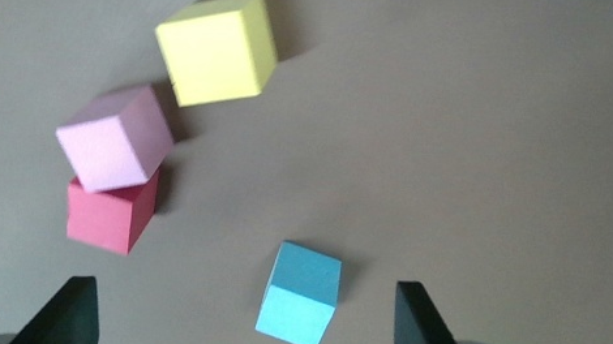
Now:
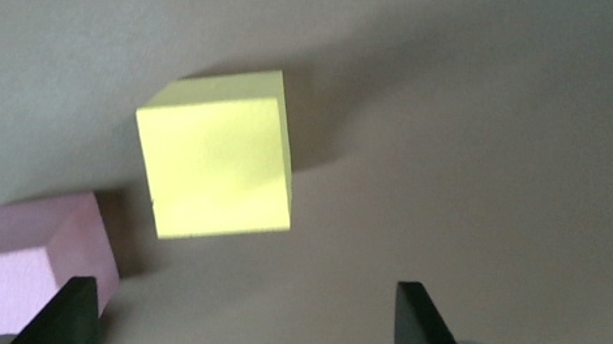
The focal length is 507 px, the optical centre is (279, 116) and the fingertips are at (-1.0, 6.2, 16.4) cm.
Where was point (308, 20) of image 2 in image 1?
out of view
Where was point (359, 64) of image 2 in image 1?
out of view
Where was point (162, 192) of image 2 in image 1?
[179, 77]
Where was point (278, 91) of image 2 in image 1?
[251, 8]
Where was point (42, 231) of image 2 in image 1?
[117, 108]
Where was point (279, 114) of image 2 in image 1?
[245, 22]
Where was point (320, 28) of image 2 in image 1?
out of view
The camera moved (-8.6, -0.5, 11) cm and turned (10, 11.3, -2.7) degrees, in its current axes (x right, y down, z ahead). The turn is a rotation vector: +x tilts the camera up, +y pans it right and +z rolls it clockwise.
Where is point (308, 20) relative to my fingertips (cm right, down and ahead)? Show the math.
Same point in image 1: out of view, so can't triangulate
Depth by eye ≈ 26.3 cm
Right of the camera = (x - centre x) · depth / focal length = (308 - 279) · 26.3 / 507 = 1.5 cm
Down from the camera = (y - centre y) · depth / focal length = (20 - 116) · 26.3 / 507 = -5.0 cm
Offset = (right, down, depth) - fingertips = (1.5, -5.0, 26.3) - (-1.0, 6.2, 16.4) = (2.5, -11.2, 9.9) cm
Between the fingers? no
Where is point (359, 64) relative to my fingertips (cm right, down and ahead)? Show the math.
Same point in image 1: out of view, so can't triangulate
Depth by eye ≈ 26.9 cm
Right of the camera = (x - centre x) · depth / focal length = (359 - 279) · 26.9 / 507 = 4.2 cm
Down from the camera = (y - centre y) · depth / focal length = (64 - 116) · 26.9 / 507 = -2.8 cm
Offset = (right, down, depth) - fingertips = (4.2, -2.8, 26.9) - (-1.0, 6.2, 16.4) = (5.2, -9.0, 10.5) cm
Between the fingers? no
